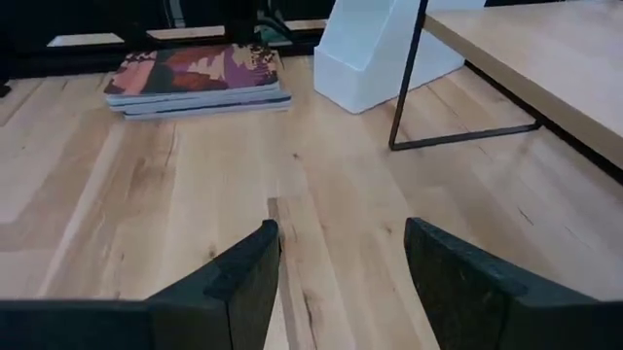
For the longest reach from an image edge to the black frame bar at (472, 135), should the arm enter from the right or left edge?
[1] left
[2] right
[1]

After flipping this image so top swaps with bottom, is the black frame bar on the right or left?
[1] left
[2] right
[2]

